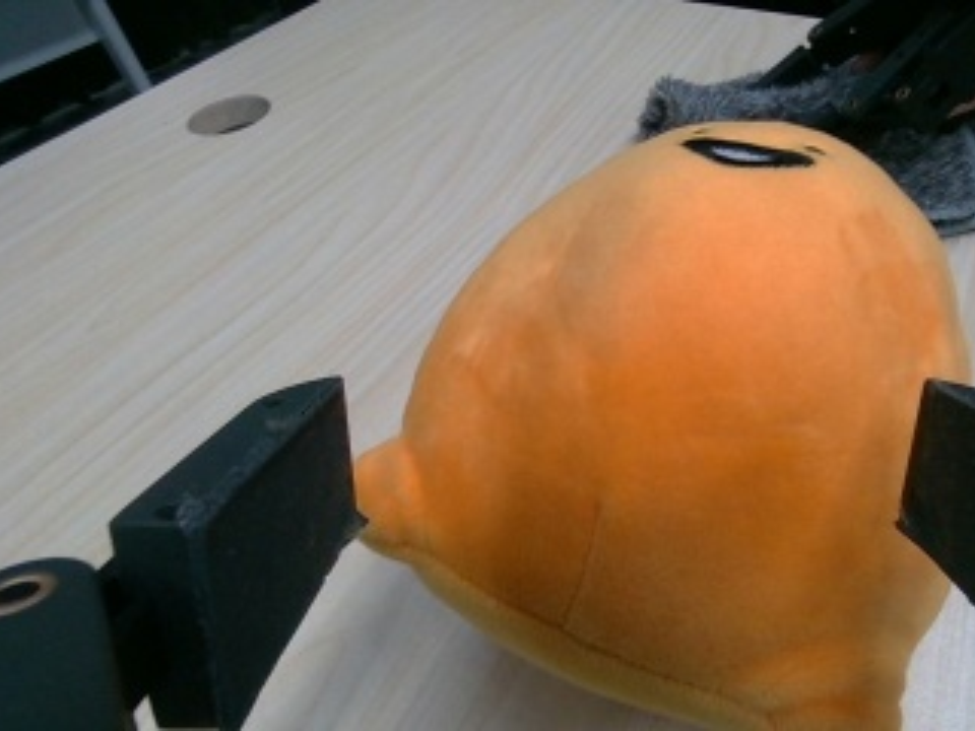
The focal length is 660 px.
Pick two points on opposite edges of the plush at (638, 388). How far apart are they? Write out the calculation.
Physical size ≈ 8.1 cm
Edges: (442, 320), (903, 481)
Size in the image = √((903 − 442)² + (481 − 320)²) = 488 px
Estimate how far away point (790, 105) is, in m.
0.289
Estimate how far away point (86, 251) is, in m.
0.316
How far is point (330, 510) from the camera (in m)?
0.088
